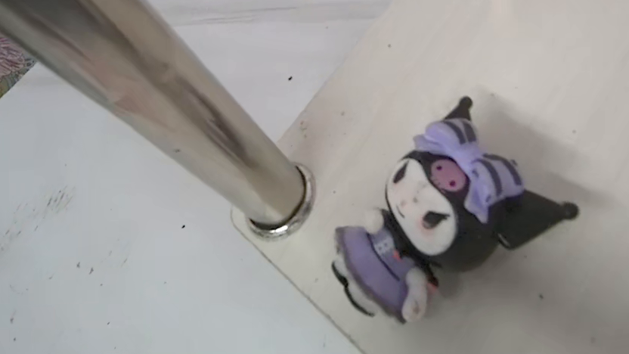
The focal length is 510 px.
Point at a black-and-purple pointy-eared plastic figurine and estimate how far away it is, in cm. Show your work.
Location: (460, 209)
Edge pixels: (360, 310), (511, 161)
Size in the image = √((511 − 360)² + (310 − 161)²) = 212 px
Real size ≈ 6.0 cm
Depth = focal length × real size ÷ size in the image = 510 × 6.0 ÷ 212 = 14.4 cm
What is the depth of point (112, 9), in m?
0.126
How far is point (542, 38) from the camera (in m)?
0.197
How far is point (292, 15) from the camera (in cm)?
37.3
